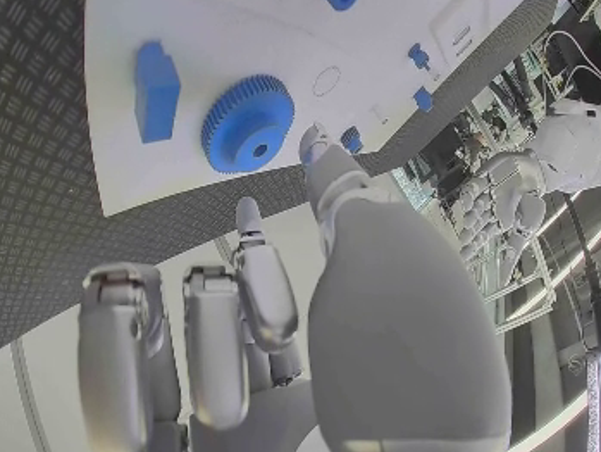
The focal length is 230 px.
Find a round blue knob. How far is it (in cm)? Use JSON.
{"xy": [248, 125], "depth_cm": 12.2}
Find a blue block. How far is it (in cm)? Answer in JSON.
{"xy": [157, 81], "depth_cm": 6.1}
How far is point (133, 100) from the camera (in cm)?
7.9
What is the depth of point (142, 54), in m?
0.063
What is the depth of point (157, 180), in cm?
13.1
